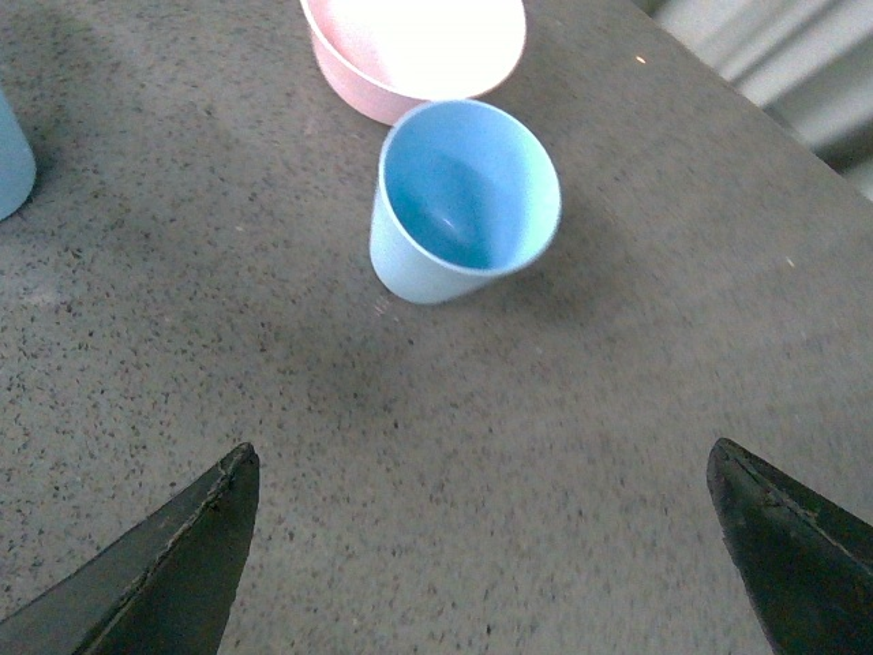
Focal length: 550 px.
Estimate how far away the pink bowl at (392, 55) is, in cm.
29.0
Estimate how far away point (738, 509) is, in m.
0.091
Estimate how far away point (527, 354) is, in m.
0.301
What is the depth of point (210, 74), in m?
0.284
